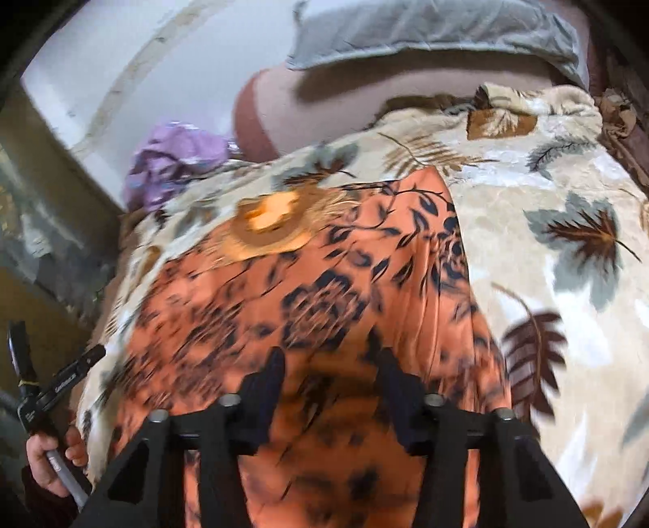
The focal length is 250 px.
deeper of pixel (306,208) and pixel (462,296):
pixel (306,208)
estimated 3D distance, pixel (366,284) to pixel (419,277) (meters):
0.04
pixel (378,261) depth (from camera) (meters):
0.20
lens-to-pixel (534,261) distance (meters):
0.16
